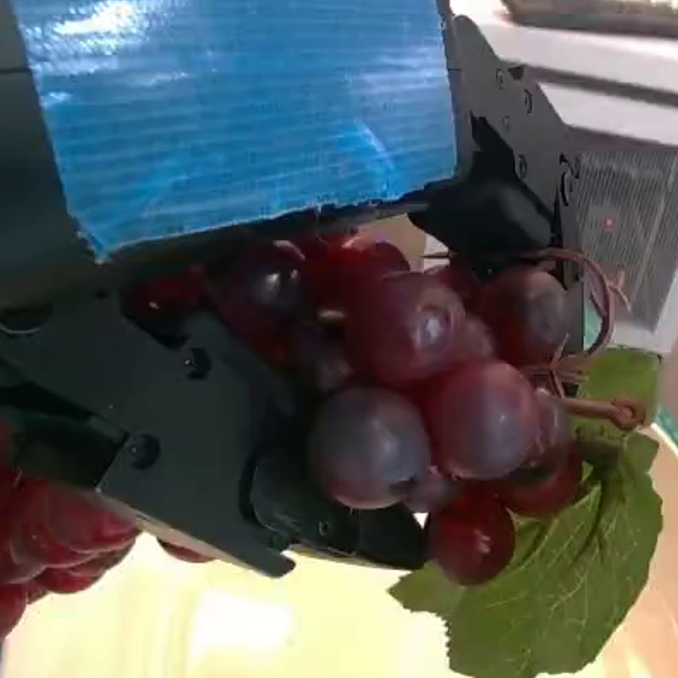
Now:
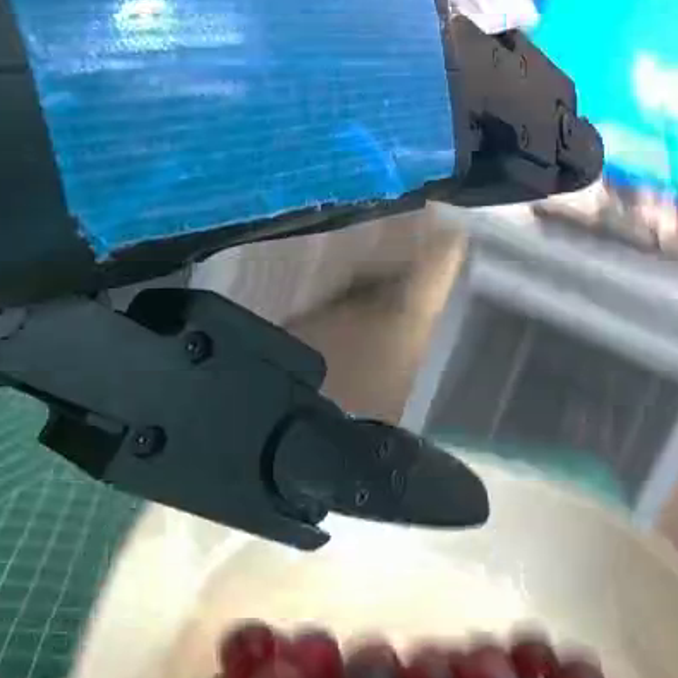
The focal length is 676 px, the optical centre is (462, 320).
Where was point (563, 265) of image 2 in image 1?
[551, 54]
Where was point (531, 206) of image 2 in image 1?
out of view
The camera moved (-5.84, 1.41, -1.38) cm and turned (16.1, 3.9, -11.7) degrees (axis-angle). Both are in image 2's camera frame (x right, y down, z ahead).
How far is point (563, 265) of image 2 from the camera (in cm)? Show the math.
Match in image 1: (551, 54)
Lens distortion: small
Corrected for the turn = (551, 54) rotated by (-16.1, -3.9, 11.7) degrees = (530, 273)
Parallax in x = 530 - 563 = -33 px
Pixels from centre = 530 - 462 = 68 px
Depth = (focal length * move right - pixels from centre * move ahead) / parallax = (676 * (-5.84) - 68 * (-1.38)) / (-33) = (-3947.84 - (-93.84)) / (-33) = -3854 / (-33) = 116.8 cm
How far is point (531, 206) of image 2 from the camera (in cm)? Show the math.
Match in image 1: out of view, so can't triangulate
Estimated depth: about 126.7 cm
